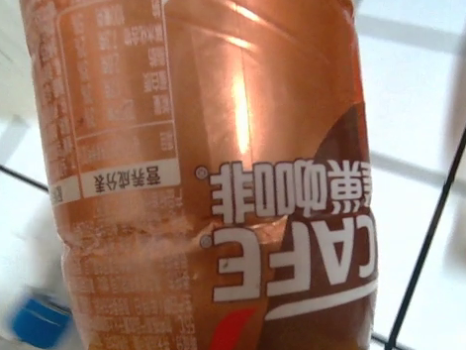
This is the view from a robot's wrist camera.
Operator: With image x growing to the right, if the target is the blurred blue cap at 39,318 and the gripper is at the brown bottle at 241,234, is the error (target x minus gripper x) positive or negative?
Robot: negative
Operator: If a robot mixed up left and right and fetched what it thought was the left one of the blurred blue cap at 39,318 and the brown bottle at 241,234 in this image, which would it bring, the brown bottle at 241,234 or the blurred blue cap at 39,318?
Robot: the brown bottle
